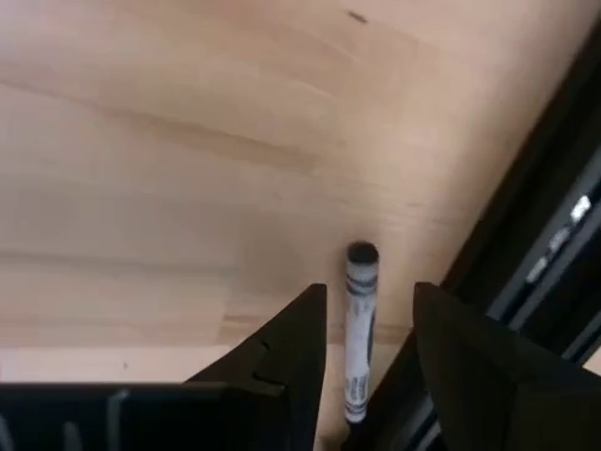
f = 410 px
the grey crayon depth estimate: 12 centimetres
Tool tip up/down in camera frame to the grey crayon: down
